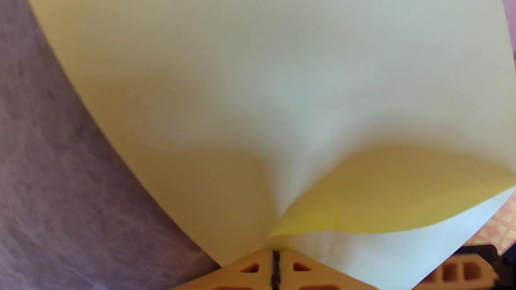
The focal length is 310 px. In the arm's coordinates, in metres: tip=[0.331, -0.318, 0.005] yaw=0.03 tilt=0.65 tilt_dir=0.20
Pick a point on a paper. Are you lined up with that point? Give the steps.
Paper: pixel (252, 25)
Where the gripper would land if lowered vertically: (249, 245)
Offset right in the image ≈ -0.006 m
Offset up in the image ≈ 0.069 m
Image right, in the arm's axes = (cos(yaw), sin(yaw)) = (cos(0.03), sin(0.03)) = (1.000, 0.030)
Image up, in the arm's axes = (-sin(yaw), cos(yaw)) = (-0.030, 1.000)
Move = offset right * image right + offset up * image up = -0.006 * (1.000, 0.030) + 0.069 * (-0.030, 1.000) = (-0.008, 0.069) m
Target = tip + move = (0.331, -0.318) + (-0.008, 0.069) = (0.323, -0.249) m
Length of the move = sqrt((-0.008)^2 + 0.069^2) = 0.069 m
Lined up (within 0.02 m)? 0.069 >= 0.02, so no
